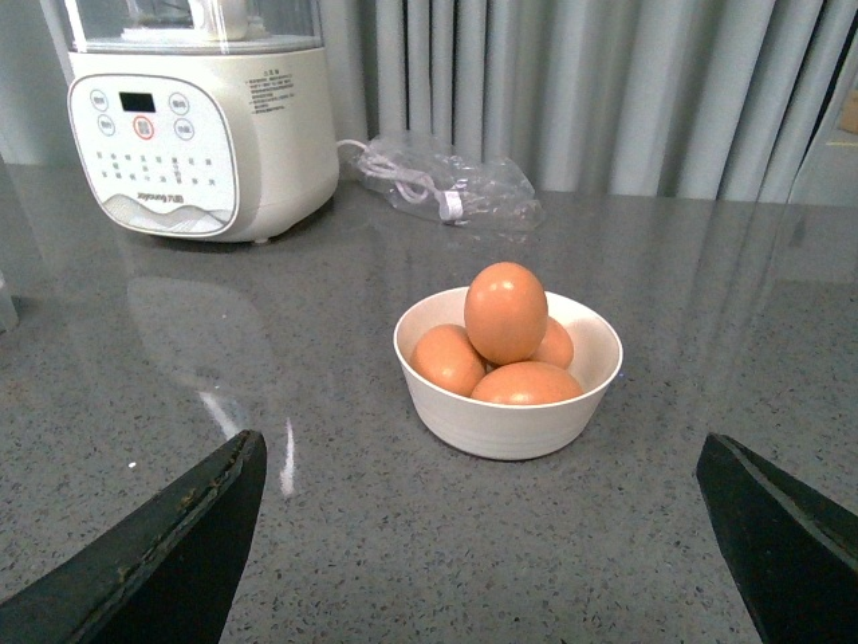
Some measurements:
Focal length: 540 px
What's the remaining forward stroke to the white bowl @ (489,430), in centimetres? 11.2 cm
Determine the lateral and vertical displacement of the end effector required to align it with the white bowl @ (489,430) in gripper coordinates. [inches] right: 0.8 in, down: 3.6 in
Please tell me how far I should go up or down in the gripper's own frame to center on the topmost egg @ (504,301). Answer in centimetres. down: 4.6 cm
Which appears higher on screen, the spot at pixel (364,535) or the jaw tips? the jaw tips
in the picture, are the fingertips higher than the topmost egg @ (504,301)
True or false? false
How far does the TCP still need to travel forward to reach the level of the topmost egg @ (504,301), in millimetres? 150 mm
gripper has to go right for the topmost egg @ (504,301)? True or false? true
